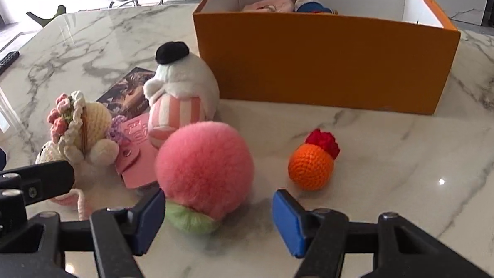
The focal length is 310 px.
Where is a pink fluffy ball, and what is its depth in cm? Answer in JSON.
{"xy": [205, 170], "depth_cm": 23.0}
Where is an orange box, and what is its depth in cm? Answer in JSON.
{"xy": [325, 68], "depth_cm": 32.2}
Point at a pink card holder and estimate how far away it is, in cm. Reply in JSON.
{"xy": [134, 153], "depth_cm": 31.1}
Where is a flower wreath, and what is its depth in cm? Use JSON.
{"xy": [76, 128], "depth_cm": 27.2}
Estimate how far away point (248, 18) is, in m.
0.304
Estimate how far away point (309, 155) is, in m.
0.262
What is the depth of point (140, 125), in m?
0.348
